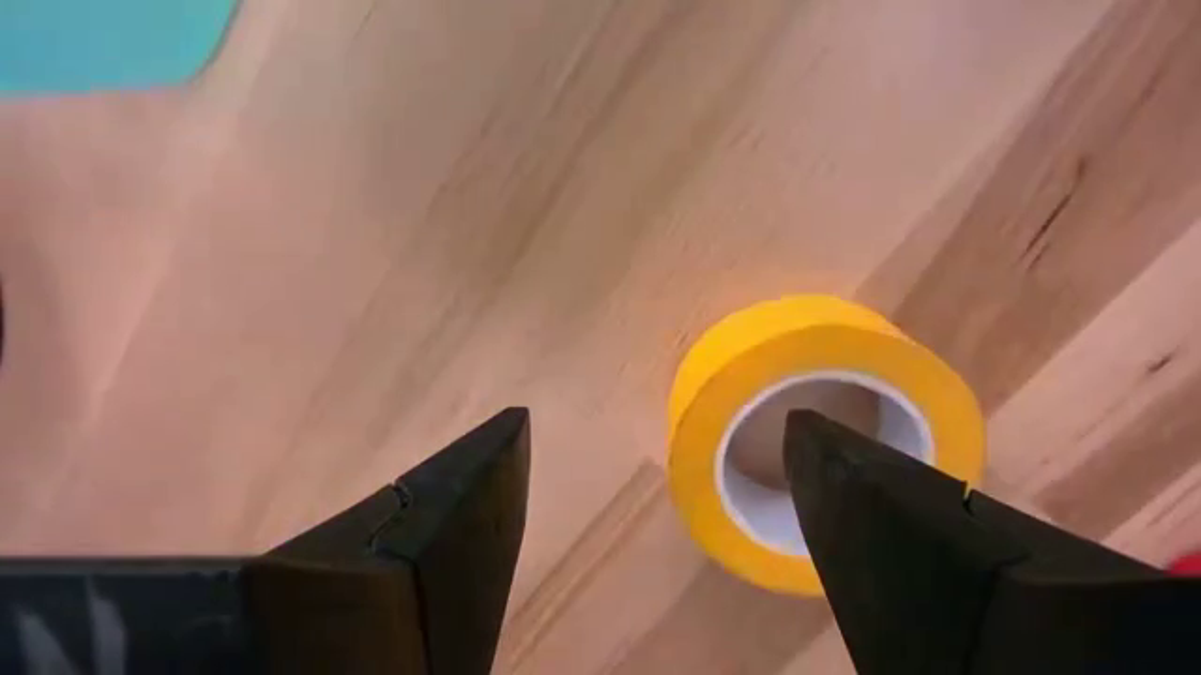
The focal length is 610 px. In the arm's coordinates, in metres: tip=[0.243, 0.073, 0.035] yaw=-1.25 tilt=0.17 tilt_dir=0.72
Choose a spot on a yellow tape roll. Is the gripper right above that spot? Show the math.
Yellow tape roll: at (807, 338)
Where the gripper would land: (658, 406)
Error right in the image ≈ 0.028 m
Error up in the image ≈ 0.018 m
Image right, in the arm's axes = (cos(yaw), sin(yaw)) = (cos(-1.25), sin(-1.25)) = (0.315, -0.949)
Image up, in the arm's axes = (-sin(yaw), cos(yaw)) = (0.949, 0.315)
Move = error right × image right + error up × image up = 0.028 × (0.315, -0.949) + 0.018 × (0.949, 0.315) = (0.026, -0.021) m
Target = tip + move = (0.243, 0.073) + (0.026, -0.021) = (0.269, 0.052) m
Distance to move = √(0.026² + (-0.021)²) = 0.033 m
Lined up (within 0.02 m)? 0.033 ≥ 0.02, so no
